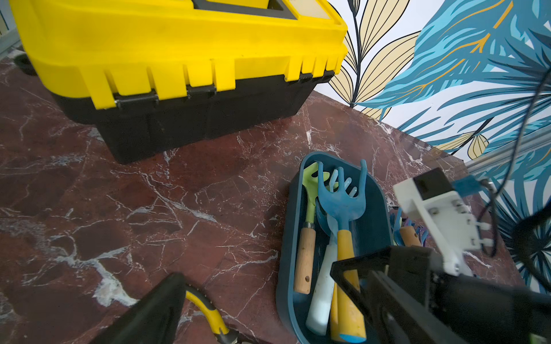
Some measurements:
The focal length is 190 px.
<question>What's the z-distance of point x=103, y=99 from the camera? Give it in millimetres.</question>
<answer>142 millimetres</answer>
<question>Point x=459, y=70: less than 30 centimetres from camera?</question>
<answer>no</answer>
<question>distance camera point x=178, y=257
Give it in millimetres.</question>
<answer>233 millimetres</answer>
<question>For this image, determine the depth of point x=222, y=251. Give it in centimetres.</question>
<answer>25.4 centimetres</answer>
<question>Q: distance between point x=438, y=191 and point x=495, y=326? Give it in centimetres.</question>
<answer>9.2 centimetres</answer>
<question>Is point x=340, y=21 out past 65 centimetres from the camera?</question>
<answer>no</answer>
